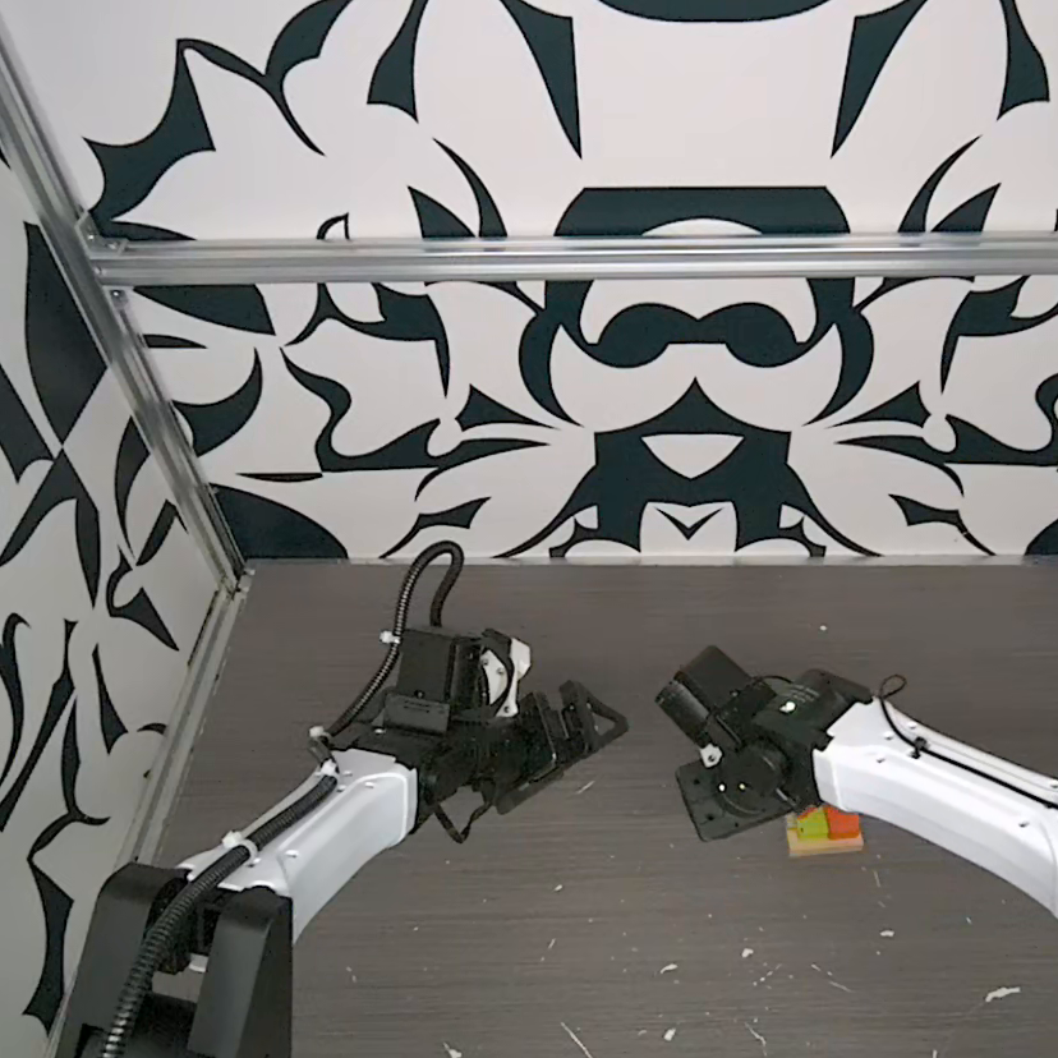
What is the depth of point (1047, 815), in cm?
52.6
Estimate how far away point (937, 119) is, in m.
0.872
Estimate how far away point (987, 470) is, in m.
1.186
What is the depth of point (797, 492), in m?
1.200
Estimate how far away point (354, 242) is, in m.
0.959
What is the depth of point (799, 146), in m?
0.893
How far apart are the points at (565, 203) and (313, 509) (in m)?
0.506
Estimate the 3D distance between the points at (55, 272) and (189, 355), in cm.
14.0
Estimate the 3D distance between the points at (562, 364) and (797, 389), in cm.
26.6
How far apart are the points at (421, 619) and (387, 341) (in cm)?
35.1
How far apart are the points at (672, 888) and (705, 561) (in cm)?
47.1
